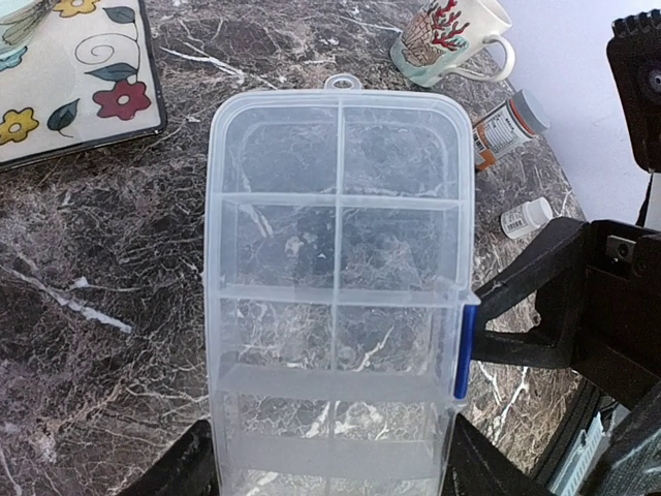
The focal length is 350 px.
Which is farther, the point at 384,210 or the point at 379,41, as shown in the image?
the point at 379,41

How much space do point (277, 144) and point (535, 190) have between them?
1.699 ft

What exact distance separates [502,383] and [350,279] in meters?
0.310

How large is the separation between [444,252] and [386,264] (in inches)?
0.56

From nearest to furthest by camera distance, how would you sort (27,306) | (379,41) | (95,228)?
(27,306), (95,228), (379,41)

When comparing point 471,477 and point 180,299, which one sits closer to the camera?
point 471,477

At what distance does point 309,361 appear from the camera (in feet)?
0.280

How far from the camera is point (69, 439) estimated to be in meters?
0.142

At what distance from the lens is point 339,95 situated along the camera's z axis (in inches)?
3.11

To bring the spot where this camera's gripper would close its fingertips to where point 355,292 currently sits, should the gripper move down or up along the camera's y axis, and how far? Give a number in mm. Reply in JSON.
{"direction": "up", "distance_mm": 44}

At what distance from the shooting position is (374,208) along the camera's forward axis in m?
0.081

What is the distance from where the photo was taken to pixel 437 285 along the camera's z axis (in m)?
0.081

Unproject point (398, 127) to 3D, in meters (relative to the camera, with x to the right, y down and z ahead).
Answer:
(0.018, -0.029, 0.079)

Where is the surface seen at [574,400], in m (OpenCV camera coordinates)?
(0.345, 0.206, 0.367)

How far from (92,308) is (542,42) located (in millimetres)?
861

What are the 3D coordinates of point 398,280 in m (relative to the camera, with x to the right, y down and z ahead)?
(0.018, 0.007, 0.082)

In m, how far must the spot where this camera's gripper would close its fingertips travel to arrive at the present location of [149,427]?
0.133

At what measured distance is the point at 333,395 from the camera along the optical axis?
0.083 metres

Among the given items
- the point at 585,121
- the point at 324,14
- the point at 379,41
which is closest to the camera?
the point at 324,14

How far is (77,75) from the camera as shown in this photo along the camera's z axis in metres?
0.196

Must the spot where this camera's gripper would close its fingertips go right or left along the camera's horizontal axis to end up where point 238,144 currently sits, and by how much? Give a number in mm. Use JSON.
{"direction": "left", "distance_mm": 23}

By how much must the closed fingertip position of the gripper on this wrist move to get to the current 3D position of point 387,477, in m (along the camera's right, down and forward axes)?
(0.015, 0.007, -0.012)

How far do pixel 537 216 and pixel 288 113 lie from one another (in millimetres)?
360

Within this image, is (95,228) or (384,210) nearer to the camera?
(384,210)

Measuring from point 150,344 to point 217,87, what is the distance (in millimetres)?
204

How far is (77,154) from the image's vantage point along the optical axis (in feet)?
0.633

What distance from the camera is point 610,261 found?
0.406 ft
